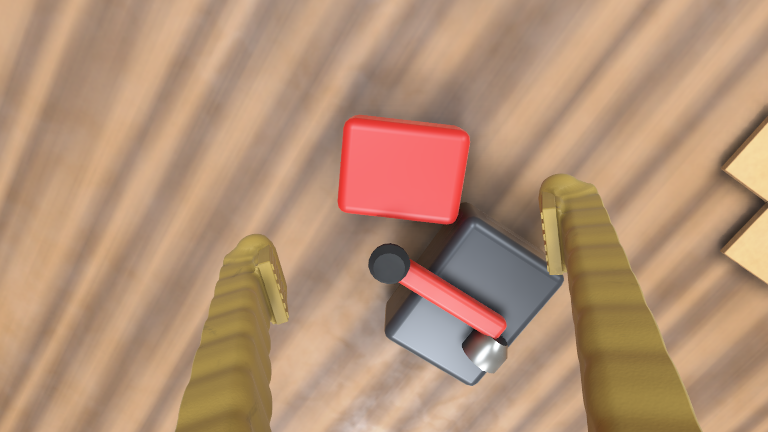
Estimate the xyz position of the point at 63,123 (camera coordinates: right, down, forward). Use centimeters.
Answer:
(-26.3, -7.6, 34.7)

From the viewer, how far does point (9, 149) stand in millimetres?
354

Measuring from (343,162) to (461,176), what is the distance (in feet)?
0.276

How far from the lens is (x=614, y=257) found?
0.133 meters

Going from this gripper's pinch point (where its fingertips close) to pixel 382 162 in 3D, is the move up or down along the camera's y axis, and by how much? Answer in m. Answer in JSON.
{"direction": "up", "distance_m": 0.050}

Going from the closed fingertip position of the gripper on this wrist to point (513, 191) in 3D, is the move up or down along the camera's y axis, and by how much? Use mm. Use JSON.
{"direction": "up", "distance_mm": 33}

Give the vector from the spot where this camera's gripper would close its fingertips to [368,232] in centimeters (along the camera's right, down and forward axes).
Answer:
(-2.6, 0.2, 13.1)

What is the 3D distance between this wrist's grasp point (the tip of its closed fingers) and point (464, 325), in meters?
0.124

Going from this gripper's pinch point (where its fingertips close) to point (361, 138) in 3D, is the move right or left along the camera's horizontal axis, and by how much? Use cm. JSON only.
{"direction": "left", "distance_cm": 2.8}

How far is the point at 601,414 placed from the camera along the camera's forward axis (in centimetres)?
8.0

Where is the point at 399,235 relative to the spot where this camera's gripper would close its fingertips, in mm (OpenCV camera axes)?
(1, 4, 131)

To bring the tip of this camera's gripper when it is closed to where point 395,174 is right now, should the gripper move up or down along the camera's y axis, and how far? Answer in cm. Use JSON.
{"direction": "up", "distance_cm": 4.2}

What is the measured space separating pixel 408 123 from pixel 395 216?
0.219ft

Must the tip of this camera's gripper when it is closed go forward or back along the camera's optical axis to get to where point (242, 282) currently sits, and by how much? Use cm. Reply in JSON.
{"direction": "back", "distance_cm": 5.0}

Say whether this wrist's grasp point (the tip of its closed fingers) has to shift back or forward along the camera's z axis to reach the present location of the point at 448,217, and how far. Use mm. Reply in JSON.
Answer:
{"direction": "forward", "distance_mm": 73}

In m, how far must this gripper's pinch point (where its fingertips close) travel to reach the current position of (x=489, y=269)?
0.103

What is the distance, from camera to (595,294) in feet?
0.382

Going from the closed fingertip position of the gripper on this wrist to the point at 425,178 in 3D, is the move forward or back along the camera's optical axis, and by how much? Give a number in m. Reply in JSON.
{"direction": "forward", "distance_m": 0.065}

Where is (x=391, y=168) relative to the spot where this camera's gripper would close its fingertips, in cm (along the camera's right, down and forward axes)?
(-0.7, -4.6, 6.4)
